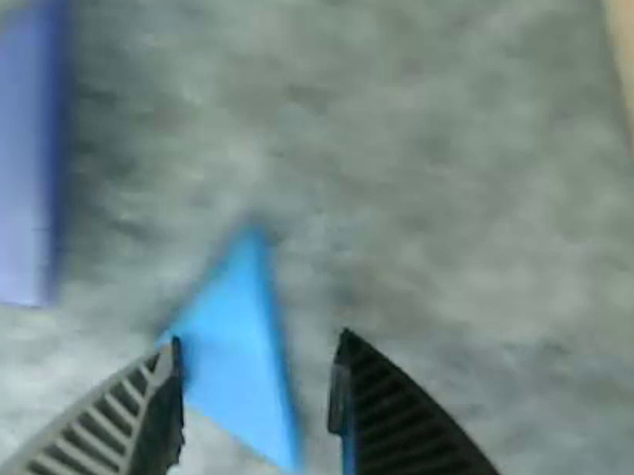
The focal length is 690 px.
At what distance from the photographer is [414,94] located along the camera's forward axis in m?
0.107

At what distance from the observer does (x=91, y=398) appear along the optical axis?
0.103 m

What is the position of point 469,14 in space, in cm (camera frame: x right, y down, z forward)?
(2.1, -3.1, 10.4)

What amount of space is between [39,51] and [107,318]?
0.045m

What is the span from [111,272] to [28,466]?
0.114 ft

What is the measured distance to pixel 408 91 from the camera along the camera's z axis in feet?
0.351

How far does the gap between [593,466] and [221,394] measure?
0.255 feet

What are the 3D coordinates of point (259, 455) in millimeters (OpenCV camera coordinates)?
(-11, 42, 132)

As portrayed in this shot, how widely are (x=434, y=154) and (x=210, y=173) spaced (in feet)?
0.114

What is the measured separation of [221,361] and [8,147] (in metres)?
0.049

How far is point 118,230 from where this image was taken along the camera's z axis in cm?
10.9

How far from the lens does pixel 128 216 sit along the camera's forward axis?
109 millimetres

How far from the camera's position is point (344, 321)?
0.400ft

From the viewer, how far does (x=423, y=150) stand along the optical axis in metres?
0.111

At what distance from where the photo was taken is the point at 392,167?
112 millimetres

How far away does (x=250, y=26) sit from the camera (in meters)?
0.100

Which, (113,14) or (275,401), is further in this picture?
(275,401)

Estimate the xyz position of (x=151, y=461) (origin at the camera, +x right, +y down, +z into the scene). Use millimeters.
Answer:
(-25, 34, 102)

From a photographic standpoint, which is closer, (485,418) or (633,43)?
(633,43)

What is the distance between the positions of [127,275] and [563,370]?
8.1 cm

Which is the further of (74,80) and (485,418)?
(485,418)
